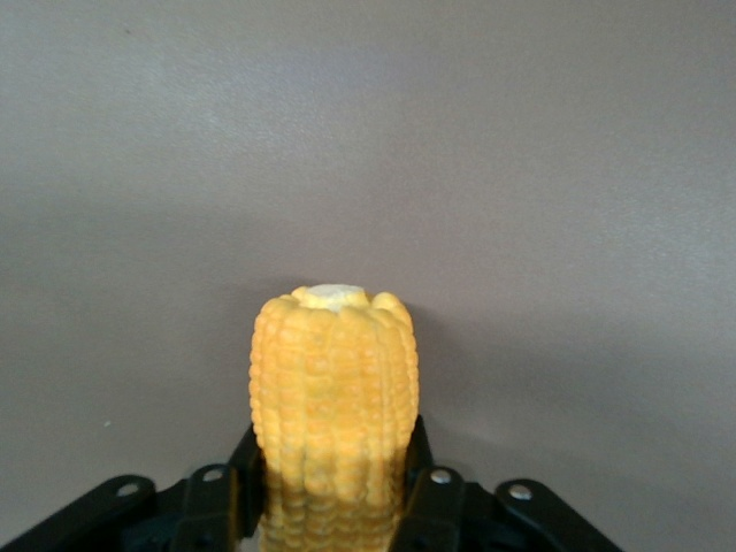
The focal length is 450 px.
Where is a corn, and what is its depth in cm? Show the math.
Location: (334, 353)
Opposite edges: (252, 419), (415, 417)
Apparent span = sqrt((415 - 252)^2 + (419 - 417)^2) = 163 px
Actual span ≈ 4.8 cm
Depth = focal length * actual span / apparent span = 450 * 4.8 / 163 = 13.3 cm
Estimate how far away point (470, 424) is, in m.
0.166
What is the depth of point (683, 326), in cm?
15.8
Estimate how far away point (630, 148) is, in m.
0.152
